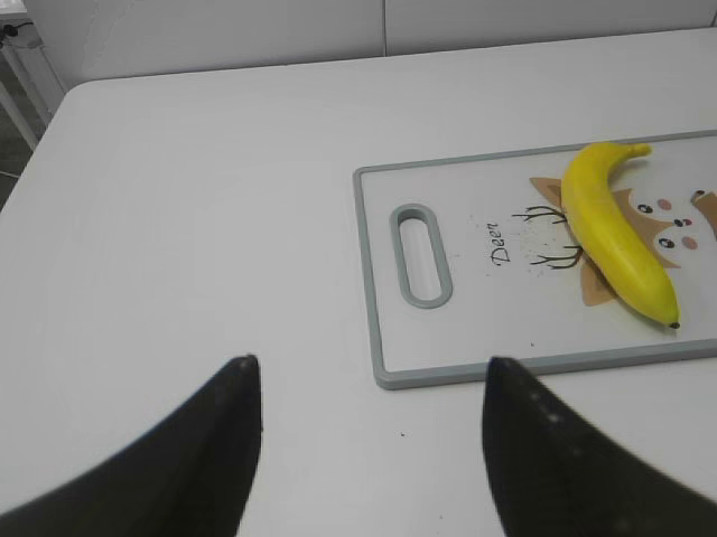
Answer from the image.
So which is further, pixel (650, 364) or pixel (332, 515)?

Pixel (650, 364)

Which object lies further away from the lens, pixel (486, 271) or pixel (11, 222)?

Pixel (11, 222)

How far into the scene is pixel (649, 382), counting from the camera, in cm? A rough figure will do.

37 cm

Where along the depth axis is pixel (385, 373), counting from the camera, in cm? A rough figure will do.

39 cm

